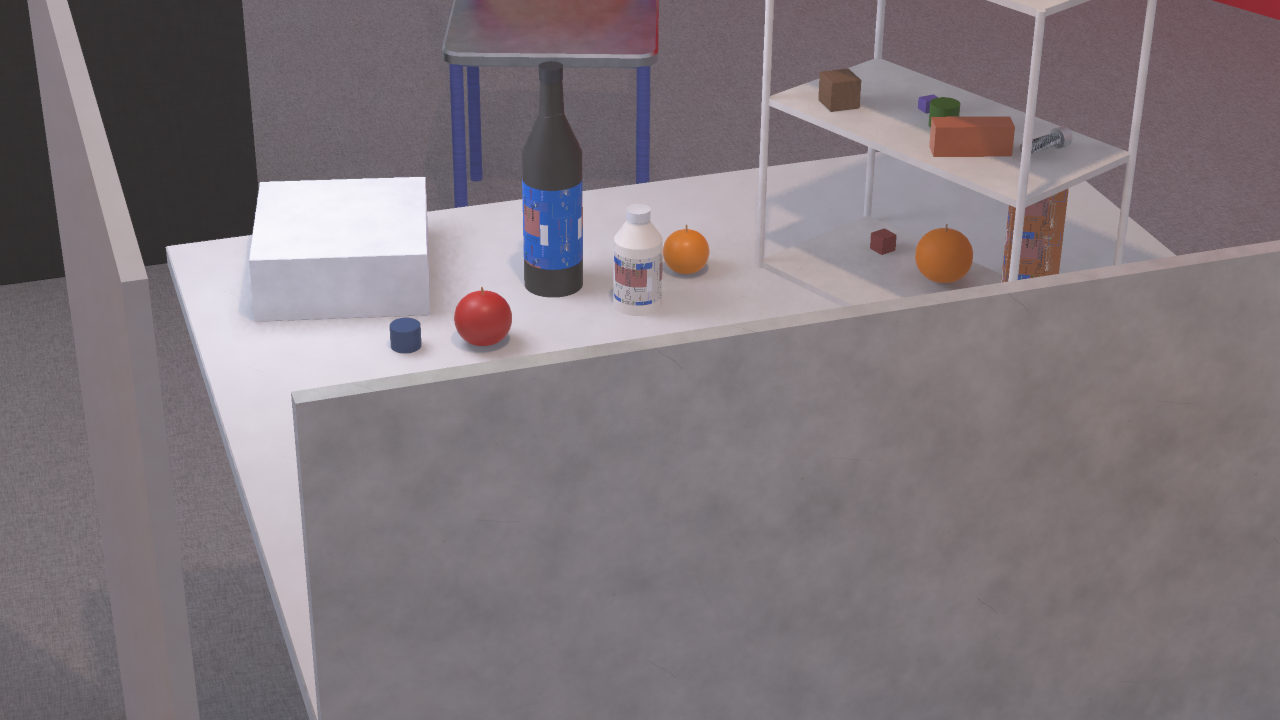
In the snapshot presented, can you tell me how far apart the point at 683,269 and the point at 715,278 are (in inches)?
1.78

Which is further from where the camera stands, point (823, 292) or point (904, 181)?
point (904, 181)

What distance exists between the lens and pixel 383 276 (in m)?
2.684

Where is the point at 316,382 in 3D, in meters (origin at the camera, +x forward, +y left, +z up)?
(2.568, 0.385, -0.027)

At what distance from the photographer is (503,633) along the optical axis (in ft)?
6.237

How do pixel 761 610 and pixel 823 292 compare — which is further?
pixel 823 292

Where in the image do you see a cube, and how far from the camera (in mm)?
(839, 90), 2673 mm

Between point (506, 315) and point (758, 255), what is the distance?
0.387 metres

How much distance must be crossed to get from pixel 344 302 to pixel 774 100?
1.954 feet

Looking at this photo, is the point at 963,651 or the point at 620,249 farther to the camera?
the point at 620,249

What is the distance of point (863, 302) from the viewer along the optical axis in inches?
107.75

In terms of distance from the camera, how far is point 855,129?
8.656ft

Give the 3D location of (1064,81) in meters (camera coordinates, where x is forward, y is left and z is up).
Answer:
(5.459, -1.073, 0.704)

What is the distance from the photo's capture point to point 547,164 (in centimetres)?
267.0

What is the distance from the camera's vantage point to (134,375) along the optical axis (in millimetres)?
1668

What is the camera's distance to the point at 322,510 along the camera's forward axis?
5.842ft

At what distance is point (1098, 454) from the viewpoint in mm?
2025

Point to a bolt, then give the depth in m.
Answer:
(1052, 139), 2.576 m

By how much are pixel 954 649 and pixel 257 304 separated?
1.044m
